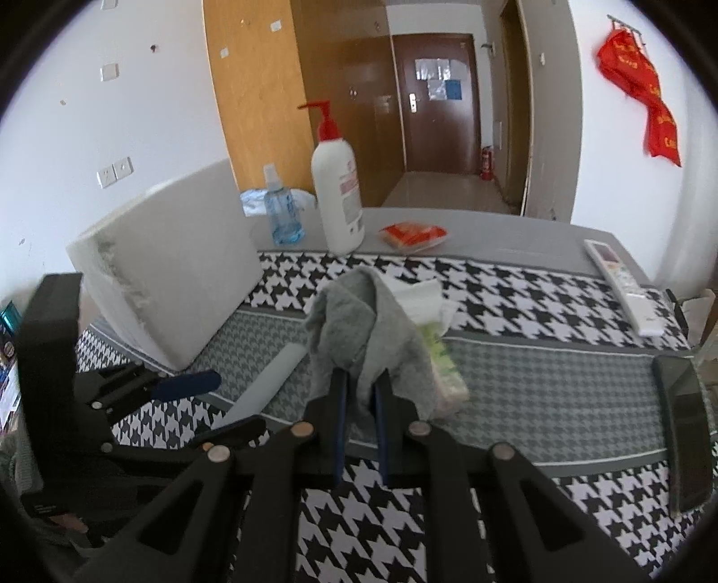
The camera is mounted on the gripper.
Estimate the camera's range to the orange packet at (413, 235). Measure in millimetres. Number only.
327

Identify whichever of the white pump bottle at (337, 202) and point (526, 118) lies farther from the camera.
point (526, 118)

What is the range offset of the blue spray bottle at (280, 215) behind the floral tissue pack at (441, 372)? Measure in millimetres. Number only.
215

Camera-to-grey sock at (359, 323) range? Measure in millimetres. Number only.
124

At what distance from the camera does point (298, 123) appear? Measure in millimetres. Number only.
1156

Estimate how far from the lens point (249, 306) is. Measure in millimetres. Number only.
299

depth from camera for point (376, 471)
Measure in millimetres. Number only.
150

